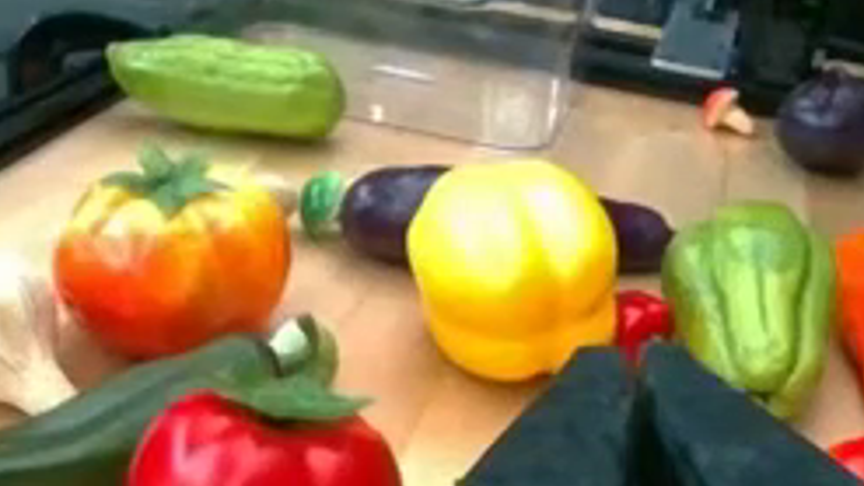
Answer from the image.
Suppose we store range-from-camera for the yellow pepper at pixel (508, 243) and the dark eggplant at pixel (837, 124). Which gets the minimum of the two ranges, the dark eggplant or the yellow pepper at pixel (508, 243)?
the yellow pepper
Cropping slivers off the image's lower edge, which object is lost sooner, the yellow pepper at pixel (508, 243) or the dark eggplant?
the yellow pepper
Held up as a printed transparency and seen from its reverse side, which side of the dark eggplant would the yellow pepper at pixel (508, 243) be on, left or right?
right
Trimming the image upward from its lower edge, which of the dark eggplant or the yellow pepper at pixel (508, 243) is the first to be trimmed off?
the yellow pepper
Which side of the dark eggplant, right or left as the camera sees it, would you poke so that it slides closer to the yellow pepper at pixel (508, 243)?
right
